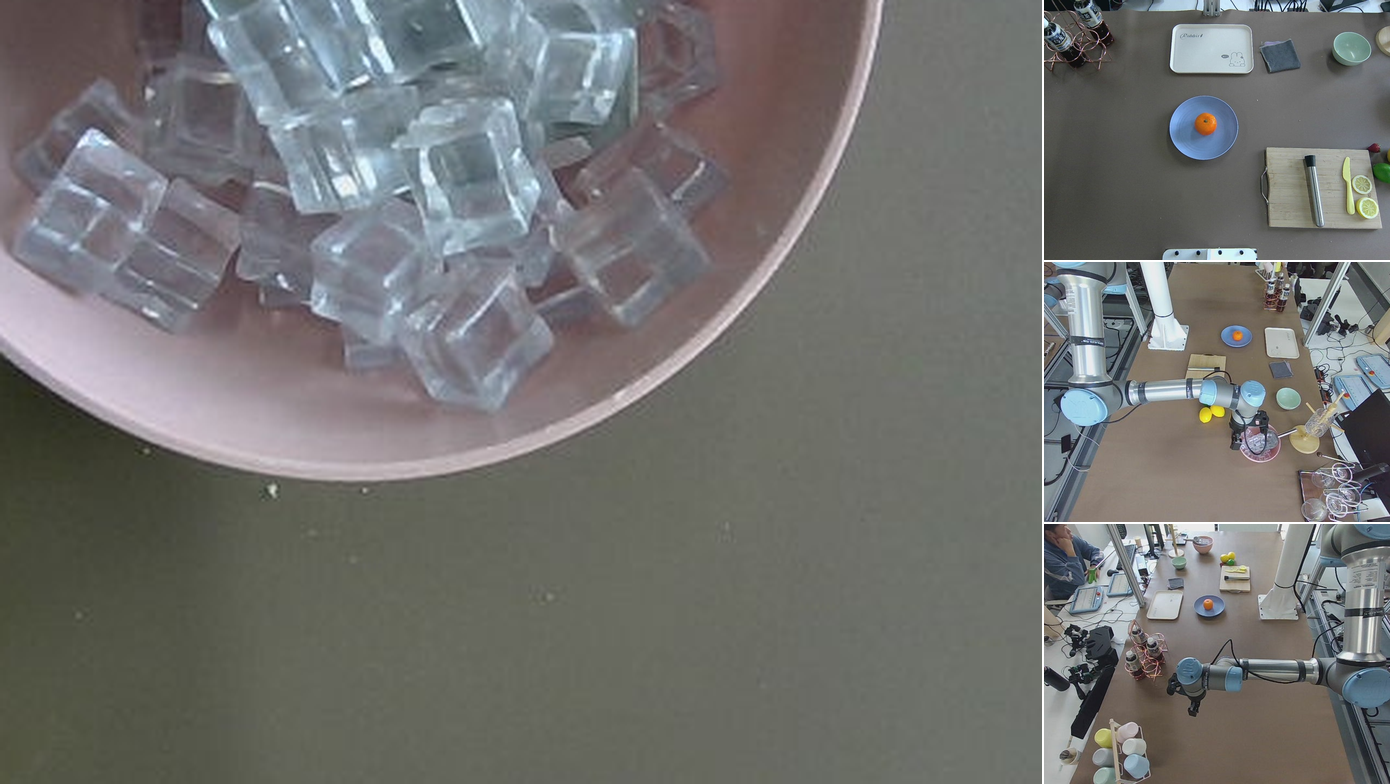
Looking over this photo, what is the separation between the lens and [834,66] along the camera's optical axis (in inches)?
9.28

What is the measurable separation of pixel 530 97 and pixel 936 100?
0.493 ft

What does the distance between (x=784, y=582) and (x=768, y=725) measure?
4.4 cm

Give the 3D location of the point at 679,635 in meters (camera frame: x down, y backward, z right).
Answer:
(0.070, -0.356, 0.046)

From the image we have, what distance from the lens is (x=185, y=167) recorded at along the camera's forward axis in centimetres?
26.2

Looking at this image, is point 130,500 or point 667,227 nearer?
point 667,227

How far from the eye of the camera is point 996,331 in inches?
13.56

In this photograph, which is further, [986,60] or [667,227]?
[986,60]

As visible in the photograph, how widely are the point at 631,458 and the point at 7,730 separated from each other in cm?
19.2

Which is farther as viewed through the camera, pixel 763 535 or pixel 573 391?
pixel 763 535

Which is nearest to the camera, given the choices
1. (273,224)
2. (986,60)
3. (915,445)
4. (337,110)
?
(337,110)

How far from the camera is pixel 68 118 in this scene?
0.257 meters

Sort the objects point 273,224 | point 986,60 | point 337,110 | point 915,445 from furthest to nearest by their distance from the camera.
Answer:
point 915,445 → point 986,60 → point 273,224 → point 337,110

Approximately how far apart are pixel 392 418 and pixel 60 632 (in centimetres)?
14.3

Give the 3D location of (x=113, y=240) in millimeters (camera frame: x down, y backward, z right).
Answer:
(-32, -252, -87)

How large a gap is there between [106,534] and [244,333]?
9.0 cm

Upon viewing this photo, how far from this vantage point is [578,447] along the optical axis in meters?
0.342

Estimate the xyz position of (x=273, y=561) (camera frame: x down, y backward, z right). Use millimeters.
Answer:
(48, -341, -70)

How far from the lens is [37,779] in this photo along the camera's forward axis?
34.8 cm

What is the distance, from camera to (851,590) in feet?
1.174

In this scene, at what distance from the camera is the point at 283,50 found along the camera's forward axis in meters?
0.229

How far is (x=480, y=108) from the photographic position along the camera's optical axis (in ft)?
0.759

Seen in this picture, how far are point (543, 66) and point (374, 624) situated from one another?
181mm
